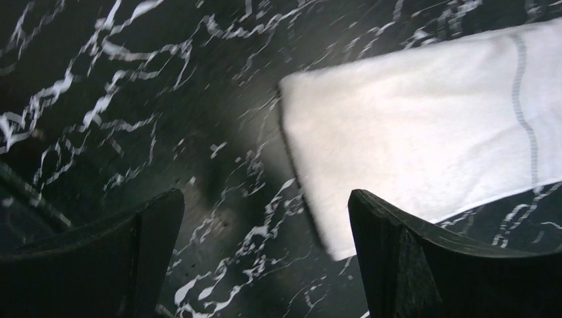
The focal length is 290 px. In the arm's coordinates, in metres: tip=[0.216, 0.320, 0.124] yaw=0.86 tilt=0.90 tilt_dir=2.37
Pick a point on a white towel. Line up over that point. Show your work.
White towel: pixel (422, 125)
Where the gripper would land: (259, 183)
Offset right in the image ≈ 0.144 m
Offset up in the image ≈ 0.050 m
Image right, in the arm's axes = (cos(yaw), sin(yaw)) = (cos(0.86), sin(0.86)) = (0.652, 0.758)
Image up, in the arm's axes = (-sin(yaw), cos(yaw)) = (-0.758, 0.652)
Move = offset right * image right + offset up * image up = 0.144 * (0.652, 0.758) + 0.050 * (-0.758, 0.652) = (0.056, 0.142) m
Target = tip + move = (0.216, 0.320) + (0.056, 0.142) = (0.272, 0.462) m
Length of the move = sqrt(0.056^2 + 0.142^2) = 0.153 m
Lined up before the move (within 0.02 m)? 0.153 >= 0.02, so no
